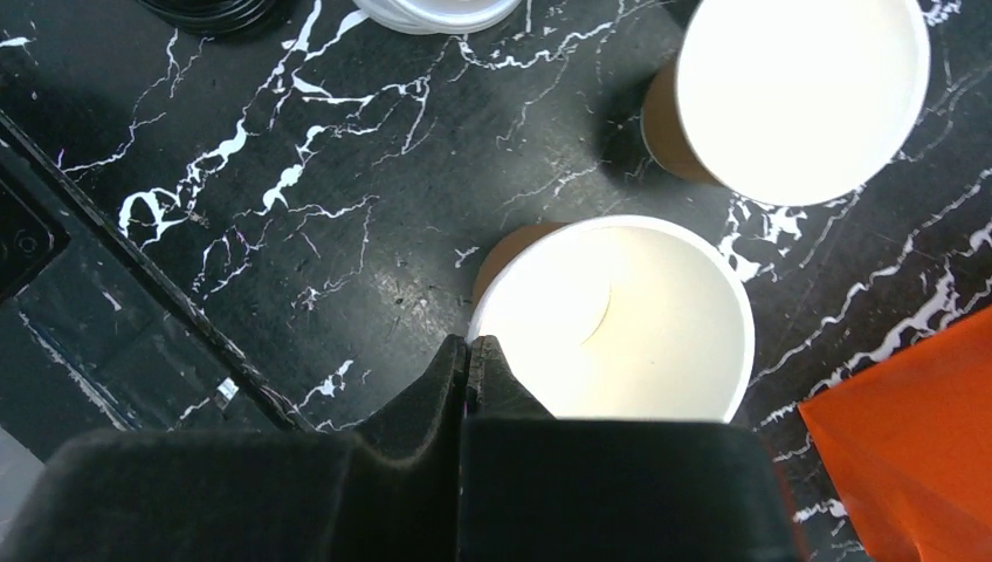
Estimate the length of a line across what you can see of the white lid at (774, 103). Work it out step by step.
True size ≈ 8.6 cm
Edge pixels: (679, 103), (922, 103)
Size in the image = 922 - 679 = 243 px
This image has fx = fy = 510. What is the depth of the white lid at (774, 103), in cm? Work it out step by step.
Distance = focal length * true size / size in the image = 510 * 8.6 / 243 = 18.0 cm
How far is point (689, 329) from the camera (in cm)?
16.3
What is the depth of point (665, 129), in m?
0.220
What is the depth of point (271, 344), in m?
0.283
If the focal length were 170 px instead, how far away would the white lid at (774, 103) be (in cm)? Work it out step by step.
Distance = focal length * true size / size in the image = 170 * 8.6 / 243 = 6.0 cm
